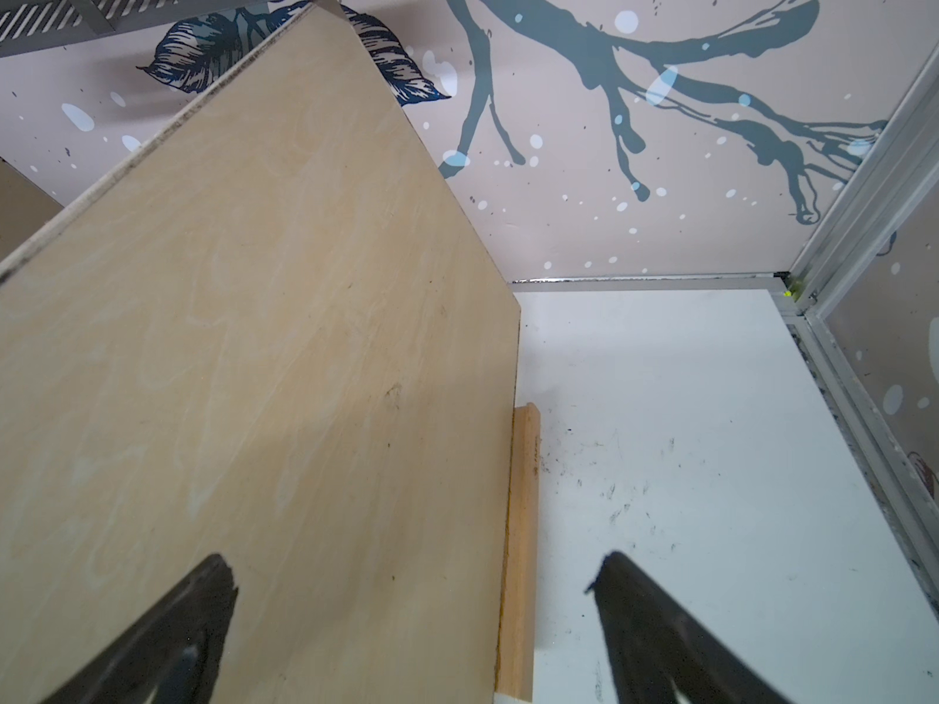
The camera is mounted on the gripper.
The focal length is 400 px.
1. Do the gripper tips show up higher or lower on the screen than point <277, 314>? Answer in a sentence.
The gripper tips are lower in the image.
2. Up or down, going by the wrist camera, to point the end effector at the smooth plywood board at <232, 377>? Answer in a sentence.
Camera frame says up.
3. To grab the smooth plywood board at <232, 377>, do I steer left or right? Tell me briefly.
From what I can see, left.
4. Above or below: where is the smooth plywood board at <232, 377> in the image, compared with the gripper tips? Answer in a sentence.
The smooth plywood board at <232, 377> appears above the gripper tips in the image.
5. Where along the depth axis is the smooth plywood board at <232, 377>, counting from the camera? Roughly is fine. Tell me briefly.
Looks like 6in.
